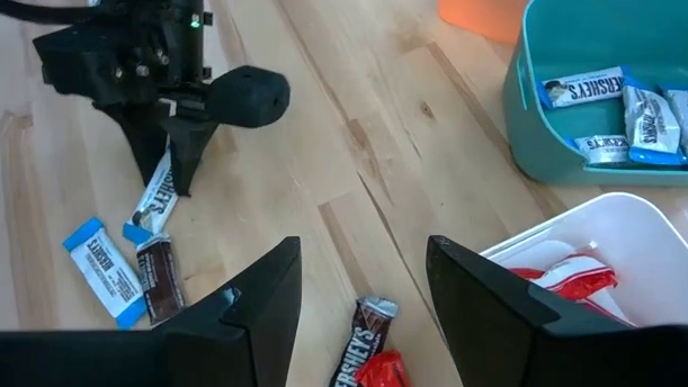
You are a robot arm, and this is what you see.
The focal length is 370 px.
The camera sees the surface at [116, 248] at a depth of 297 mm.
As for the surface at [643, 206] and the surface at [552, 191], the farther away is the surface at [552, 191].
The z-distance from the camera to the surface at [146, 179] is 314 mm.
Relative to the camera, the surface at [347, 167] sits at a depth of 319 mm.
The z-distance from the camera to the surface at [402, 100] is 341 mm.
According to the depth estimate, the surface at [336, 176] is 316 mm from the camera.
